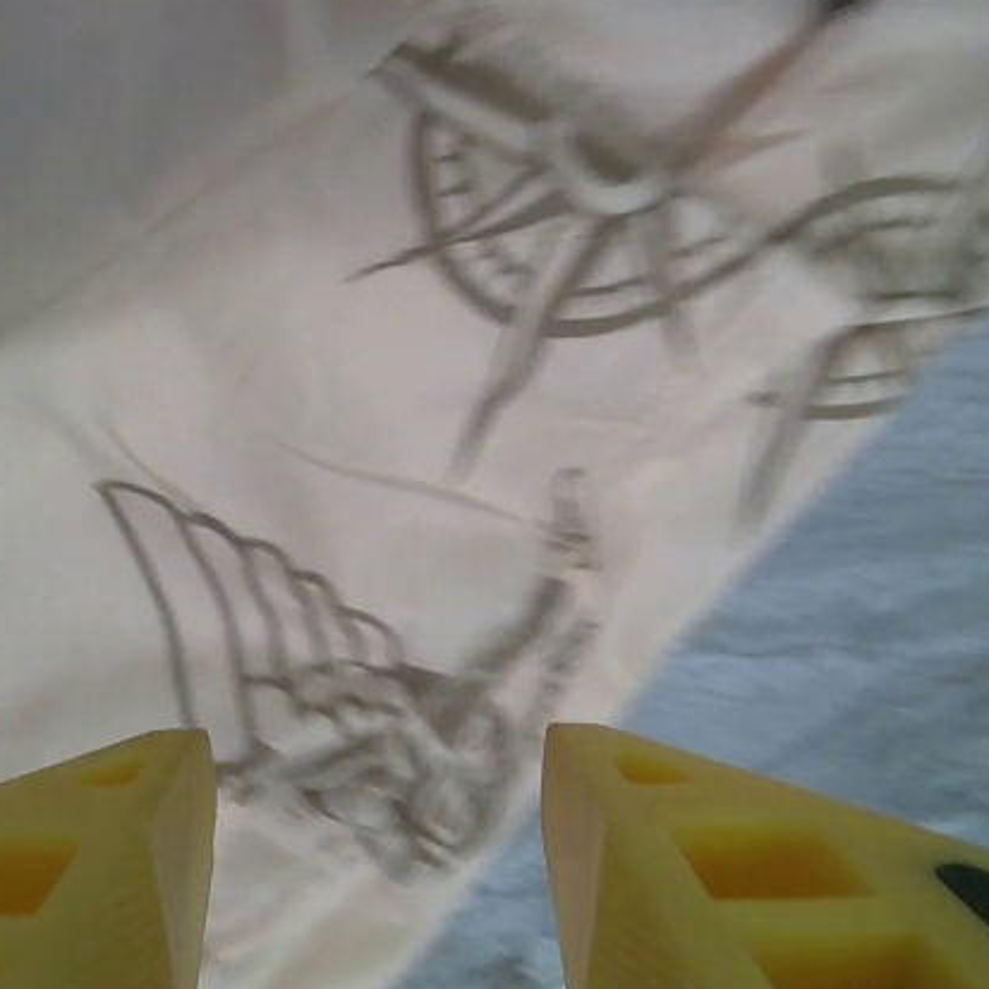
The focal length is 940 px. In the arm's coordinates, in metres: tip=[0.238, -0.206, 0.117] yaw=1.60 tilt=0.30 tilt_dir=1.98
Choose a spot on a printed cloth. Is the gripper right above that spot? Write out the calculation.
Printed cloth: at (305, 472)
Where the gripper would land: (239, 456)
Error right in the image ≈ 0.013 m
Error up in the image ≈ -0.004 m
Image right, in the arm's axes = (cos(yaw), sin(yaw)) = (cos(1.60), sin(1.60)) = (-0.029, 1.000)
Image up, in the arm's axes = (-sin(yaw), cos(yaw)) = (-1.000, -0.029)
Move = error right × image right + error up × image up = 0.013 × (-0.029, 1.000) + (-0.004) × (-1.000, -0.029) = (0.004, 0.013) m
New position = tip + move = (0.238, -0.206) + (0.004, 0.013) = (0.242, -0.193) m
Length of the move = √(0.004² + 0.013²) = 0.014 m
Lined up (within 0.02 m)? 0.014 < 0.02, so yes
